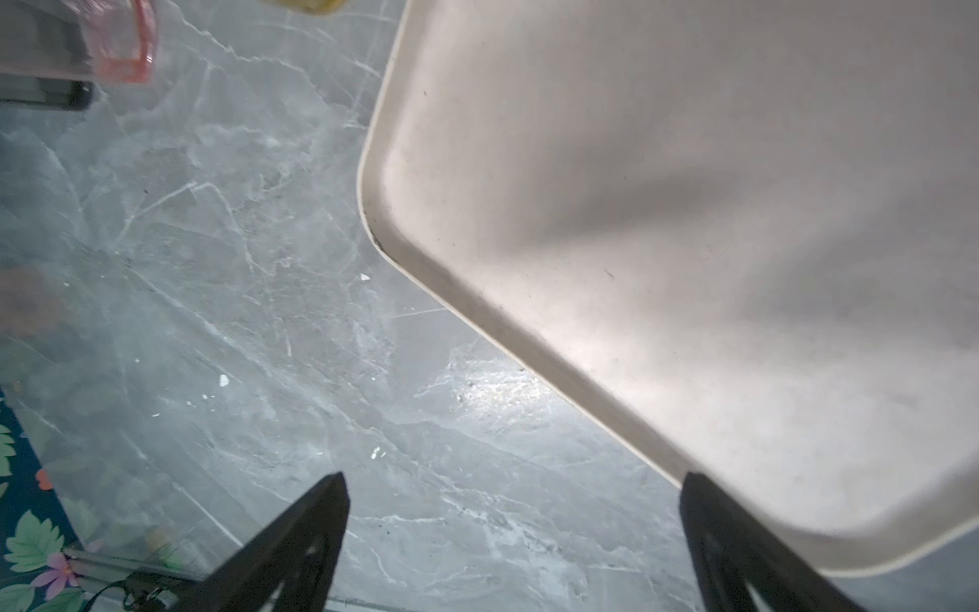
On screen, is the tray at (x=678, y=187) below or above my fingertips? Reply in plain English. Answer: In the image, the tray at (x=678, y=187) is above the fingertips.
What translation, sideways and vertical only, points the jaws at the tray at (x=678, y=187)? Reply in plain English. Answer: 6.8 centimeters right and 6.2 centimeters up, roughly.
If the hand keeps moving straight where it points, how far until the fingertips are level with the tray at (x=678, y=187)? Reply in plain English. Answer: 7.7 centimeters from the fingertips.
